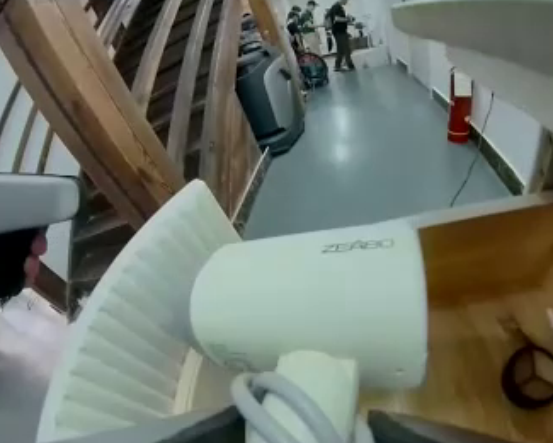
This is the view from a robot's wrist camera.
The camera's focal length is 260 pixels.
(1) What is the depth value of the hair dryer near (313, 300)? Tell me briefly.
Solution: It's 7.1cm away.
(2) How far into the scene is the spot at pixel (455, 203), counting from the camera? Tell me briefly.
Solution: Around 104.4cm.
